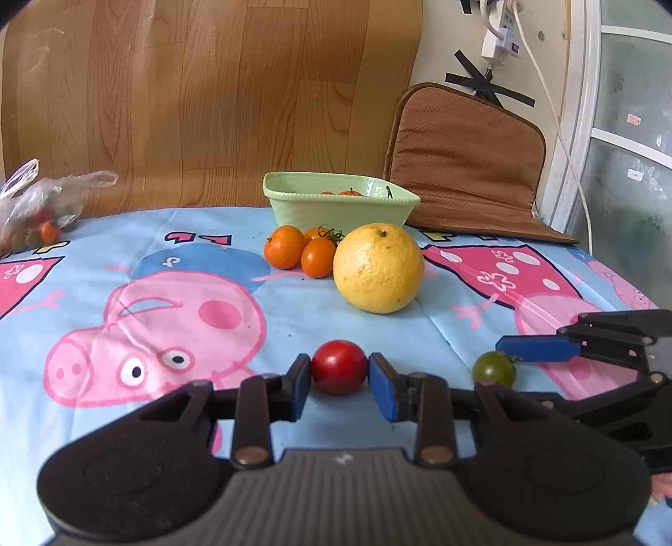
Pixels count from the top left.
- what depth is the point at <241, 396> at
Reply in plain English.
- The point at <241, 396> is at a depth of 3.4 inches.
- Would you say the point at <134, 361> or the point at <502, 65> is farther from the camera? Reply in plain English.
- Of the point at <134, 361> and the point at <502, 65>, the one with the larger depth is the point at <502, 65>.
- How far is the point at <232, 384> from me, looking through this camera? Reply in plain English.
- Seen from the camera, the point at <232, 384> lies at a depth of 6.0 inches.
- What's the front-to-back distance from the point at <292, 330> to the point at <135, 197>, relative to the camera? Reply in plain English.
- In this image, the point at <135, 197> is behind the point at <292, 330> by roughly 7.7 inches.
- For this image, is the point at <192, 209> less than 40 inches away from the camera? Return a boolean.
- true
